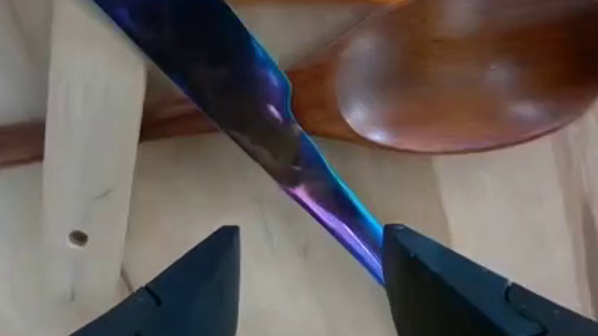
### Where in the image can you see a wooden spoon?
(470, 61)

### Does the photo show a pale wooden handle? Return a boolean.
true

### At which pixel can you see the blue knife blade, and how far away, in cm?
(205, 53), 10.9 cm

